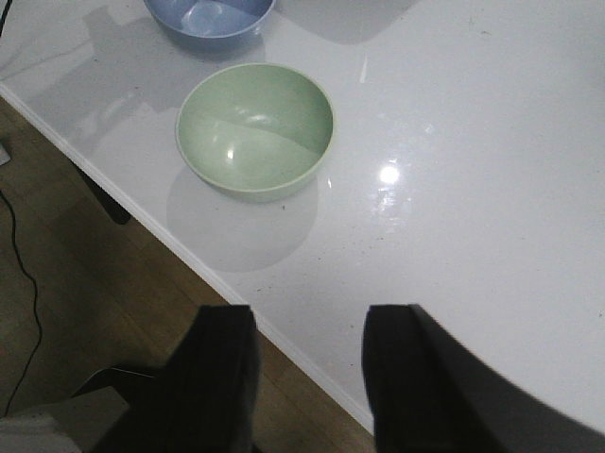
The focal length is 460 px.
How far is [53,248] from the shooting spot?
1182 millimetres

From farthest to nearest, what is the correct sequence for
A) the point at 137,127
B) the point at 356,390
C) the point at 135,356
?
the point at 135,356
the point at 137,127
the point at 356,390

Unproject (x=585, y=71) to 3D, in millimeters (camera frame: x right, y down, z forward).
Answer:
(300, -152, 492)

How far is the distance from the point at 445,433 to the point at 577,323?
1.196 ft

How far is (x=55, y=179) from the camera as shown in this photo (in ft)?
4.174

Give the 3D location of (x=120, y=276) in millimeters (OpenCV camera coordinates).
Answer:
(-439, 151, 1147)

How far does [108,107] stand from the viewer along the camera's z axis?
1.544 ft

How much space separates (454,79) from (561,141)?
120mm

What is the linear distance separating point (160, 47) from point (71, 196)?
2.891ft

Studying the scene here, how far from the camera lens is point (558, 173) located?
43.5 centimetres

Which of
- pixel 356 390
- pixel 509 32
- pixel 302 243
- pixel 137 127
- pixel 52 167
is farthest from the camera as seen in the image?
pixel 52 167

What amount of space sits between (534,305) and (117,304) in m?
0.976

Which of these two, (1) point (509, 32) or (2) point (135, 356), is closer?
(1) point (509, 32)

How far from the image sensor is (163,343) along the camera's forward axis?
3.530ft

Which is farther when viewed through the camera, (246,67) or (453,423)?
(246,67)

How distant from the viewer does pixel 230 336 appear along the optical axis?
0.096 m

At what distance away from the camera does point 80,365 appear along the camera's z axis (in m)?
1.054

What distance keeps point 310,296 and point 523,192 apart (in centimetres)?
21.8

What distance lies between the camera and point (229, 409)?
2.96 inches

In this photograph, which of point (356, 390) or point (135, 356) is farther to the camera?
point (135, 356)

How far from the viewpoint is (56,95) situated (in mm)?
478

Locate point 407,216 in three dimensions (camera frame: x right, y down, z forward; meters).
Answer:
(0.097, 0.001, 0.415)

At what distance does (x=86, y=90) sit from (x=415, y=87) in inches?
13.31
